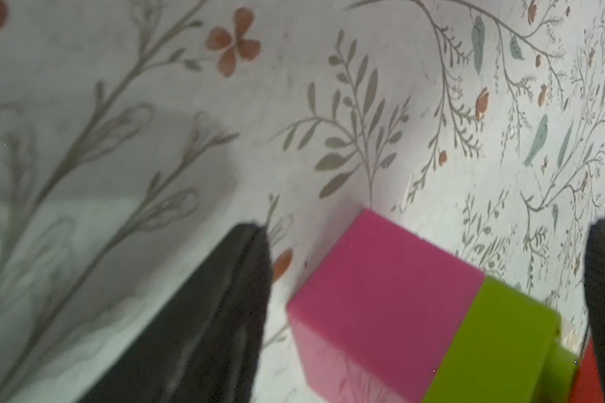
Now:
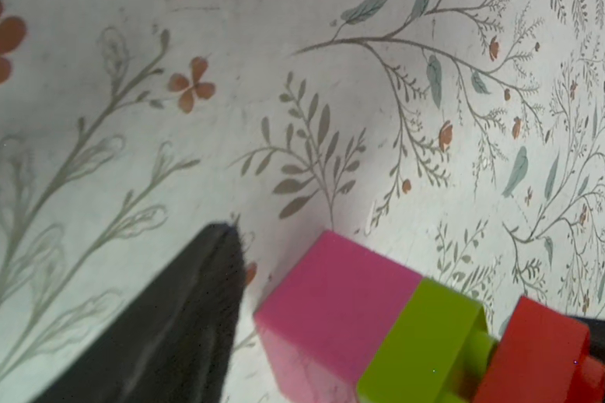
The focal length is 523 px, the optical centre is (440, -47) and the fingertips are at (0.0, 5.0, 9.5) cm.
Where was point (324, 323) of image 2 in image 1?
[370, 322]
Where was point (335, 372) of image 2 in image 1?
[386, 382]
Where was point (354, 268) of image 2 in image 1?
[405, 259]
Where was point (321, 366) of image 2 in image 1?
[367, 372]
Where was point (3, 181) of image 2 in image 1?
out of view
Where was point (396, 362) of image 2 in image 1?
[464, 378]
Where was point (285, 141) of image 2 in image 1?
[330, 111]
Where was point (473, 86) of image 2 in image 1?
[510, 51]
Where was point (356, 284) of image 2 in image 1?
[408, 278]
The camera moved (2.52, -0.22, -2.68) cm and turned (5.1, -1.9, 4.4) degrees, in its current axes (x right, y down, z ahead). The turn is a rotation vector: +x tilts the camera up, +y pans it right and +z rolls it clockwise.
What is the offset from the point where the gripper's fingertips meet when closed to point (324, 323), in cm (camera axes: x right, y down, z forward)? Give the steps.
Same point in image 1: (370, 322)
Lens distortion: small
With the camera's turn undone = (370, 322) rotated by (-5.1, 1.9, -4.4) degrees = (415, 399)
Shift in x = 415 - 324 = 91 px
Pixels from centre = 415 - 440 = -25 px
Depth = (focal length * move right - pixels from centre * move ahead) / shift = (523 * 2.52 - (-25) * (-2.68)) / 91 = (1317.96 - 67) / 91 = 1250.96 / 91 = 13.7 cm
Right of the camera ~ -3.0 cm
Down from the camera ~ 9.1 cm
From the fingertips = (right, down, depth) - fingertips = (-3.0, 9.1, 13.7) - (0.0, 5.0, 9.5) = (-3.0, 4.1, 4.2) cm
Between the fingers? no
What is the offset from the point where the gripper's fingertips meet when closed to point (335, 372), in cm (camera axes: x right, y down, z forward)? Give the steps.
Same point in image 1: (386, 382)
Lens distortion: small
With the camera's turn undone = (386, 382) rotated by (-5.1, 1.9, -4.4) degrees = (437, 468)
Shift in x = 437 - 335 = 102 px
Pixels from centre = 437 - 440 = -3 px
Depth = (focal length * move right - pixels from centre * move ahead) / shift = (523 * 2.52 - (-3) * (-2.68)) / 102 = (1317.96 - 8.04) / 102 = 1309.92 / 102 = 12.8 cm
Right of the camera ~ -2.5 cm
Down from the camera ~ 9.6 cm
From the fingertips = (right, down, depth) - fingertips = (-2.5, 9.6, 12.8) - (0.0, 5.0, 9.5) = (-2.5, 4.6, 3.3) cm
Between the fingers? no
